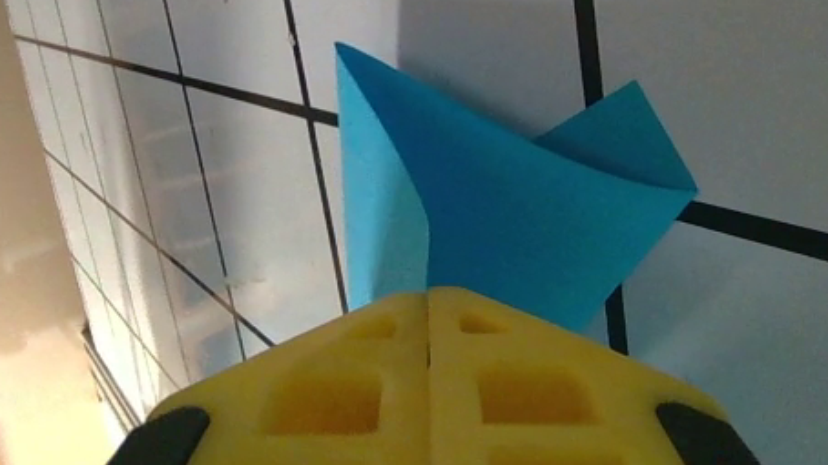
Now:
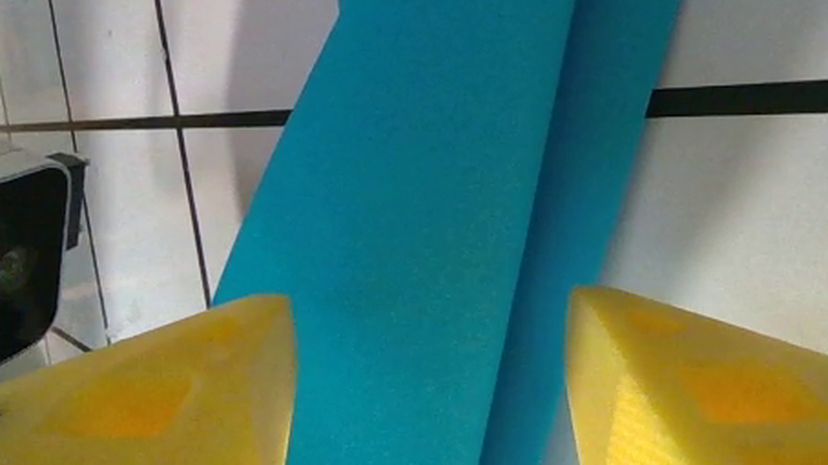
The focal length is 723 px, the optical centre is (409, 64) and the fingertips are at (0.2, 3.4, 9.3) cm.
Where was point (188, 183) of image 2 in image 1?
[321, 178]
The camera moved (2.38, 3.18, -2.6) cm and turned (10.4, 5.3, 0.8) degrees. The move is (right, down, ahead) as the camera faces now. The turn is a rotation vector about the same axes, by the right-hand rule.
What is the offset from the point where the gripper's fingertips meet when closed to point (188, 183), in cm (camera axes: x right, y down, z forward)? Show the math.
Match in image 1: (321, 178)
Lens distortion: small
Corrected for the turn = (321, 178) rotated by (-10.4, -5.3, -0.8) degrees = (249, 323)
Shift in y = 323 - 183 = 140 px
Pixels from centre = 323 - 64 = 259 px
Depth = (focal length * move down - pixels from centre * move ahead) / shift = (723 * 3.18 - 259 * (-2.6)) / 140 = (2299.14 - (-673.4)) / 140 = 2972.54 / 140 = 21.2 cm
Right of the camera = (x - centre x) * depth / focal length = (188 - 409) * 21.2 / 723 = -6.5 cm
Down from the camera = (y - centre y) * depth / focal length = (183 - 64) * 21.2 / 723 = 3.5 cm
From the fingertips = (right, down, depth) - fingertips = (-6.5, 3.5, 21.2) - (0.2, 3.4, 9.3) = (-6.7, 0.1, 11.9) cm
Between the fingers? no
